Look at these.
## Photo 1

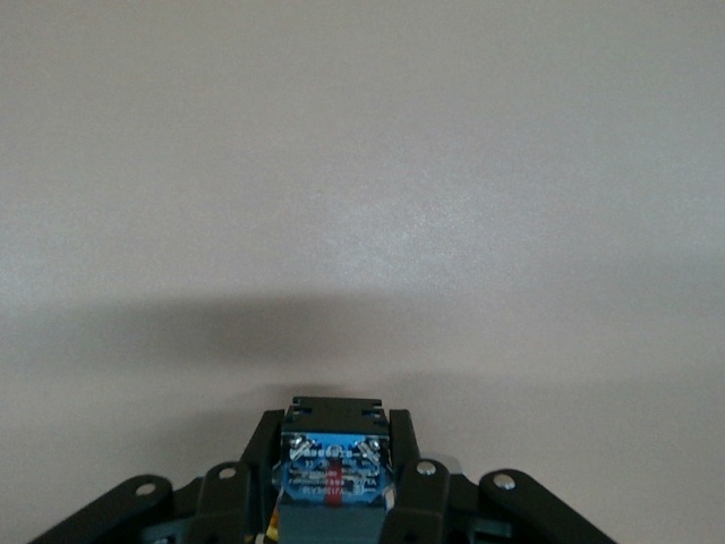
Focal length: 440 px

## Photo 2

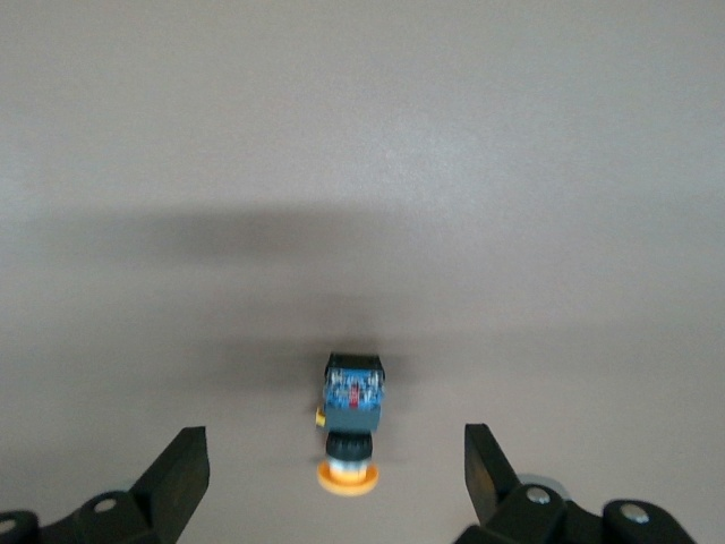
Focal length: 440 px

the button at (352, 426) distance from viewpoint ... 251 mm
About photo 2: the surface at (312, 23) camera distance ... 239 mm
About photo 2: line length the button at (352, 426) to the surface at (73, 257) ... 192 mm
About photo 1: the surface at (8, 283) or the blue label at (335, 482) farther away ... The surface at (8, 283)
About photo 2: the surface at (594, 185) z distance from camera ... 259 mm
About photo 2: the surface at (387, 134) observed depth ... 250 mm
